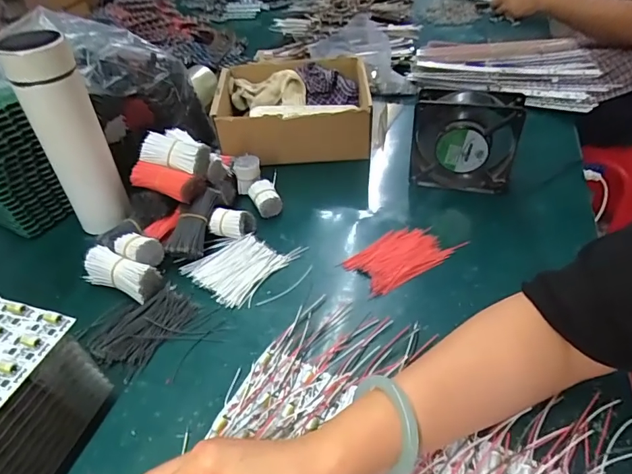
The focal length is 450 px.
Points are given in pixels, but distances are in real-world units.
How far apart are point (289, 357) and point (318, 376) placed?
34 mm

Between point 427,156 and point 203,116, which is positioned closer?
point 427,156

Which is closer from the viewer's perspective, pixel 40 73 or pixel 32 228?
pixel 40 73

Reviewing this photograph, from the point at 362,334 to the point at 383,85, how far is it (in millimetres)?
499

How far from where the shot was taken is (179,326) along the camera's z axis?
443 millimetres

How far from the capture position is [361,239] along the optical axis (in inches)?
20.82

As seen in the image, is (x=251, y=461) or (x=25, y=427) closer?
(x=251, y=461)

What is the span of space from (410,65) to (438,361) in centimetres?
64.6

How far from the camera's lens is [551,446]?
333mm

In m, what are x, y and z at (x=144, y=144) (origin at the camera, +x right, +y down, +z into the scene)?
(-0.211, -0.113, 0.544)

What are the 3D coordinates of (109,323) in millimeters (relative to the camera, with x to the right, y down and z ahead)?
(-206, 87, 438)

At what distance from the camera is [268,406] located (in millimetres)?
371

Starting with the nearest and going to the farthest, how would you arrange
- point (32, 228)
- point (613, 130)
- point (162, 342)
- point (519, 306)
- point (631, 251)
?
point (631, 251)
point (519, 306)
point (162, 342)
point (32, 228)
point (613, 130)

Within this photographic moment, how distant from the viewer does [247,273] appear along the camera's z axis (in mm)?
486

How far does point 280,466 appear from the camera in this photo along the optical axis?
0.269 metres

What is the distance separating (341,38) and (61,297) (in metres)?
0.667

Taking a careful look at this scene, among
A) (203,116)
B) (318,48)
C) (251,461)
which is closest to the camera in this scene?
(251,461)

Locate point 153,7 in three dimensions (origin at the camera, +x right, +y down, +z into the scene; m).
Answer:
(-0.412, -0.582, 1.132)

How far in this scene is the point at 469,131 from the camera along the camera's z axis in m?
0.517

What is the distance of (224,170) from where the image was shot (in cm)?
56.0

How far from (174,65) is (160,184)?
0.677ft

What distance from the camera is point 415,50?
33.74 inches

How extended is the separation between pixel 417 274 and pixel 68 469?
1.194 ft
